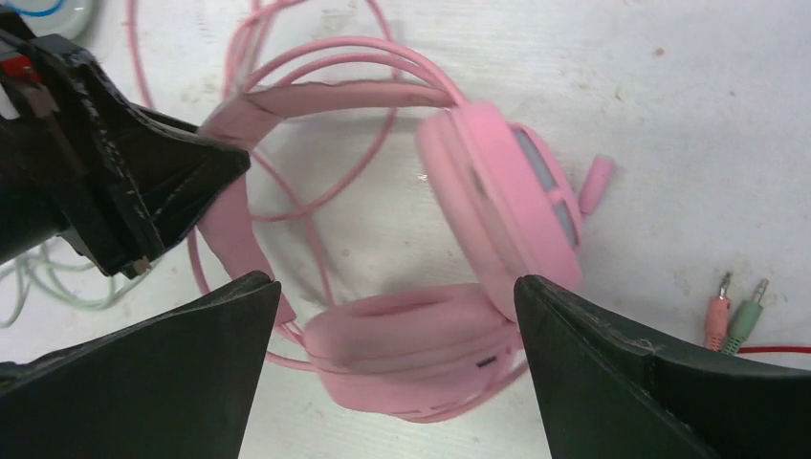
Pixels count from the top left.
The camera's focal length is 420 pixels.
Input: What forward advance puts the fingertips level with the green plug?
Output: Around 0.019 m
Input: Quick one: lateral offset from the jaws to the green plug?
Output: 0.179 m right
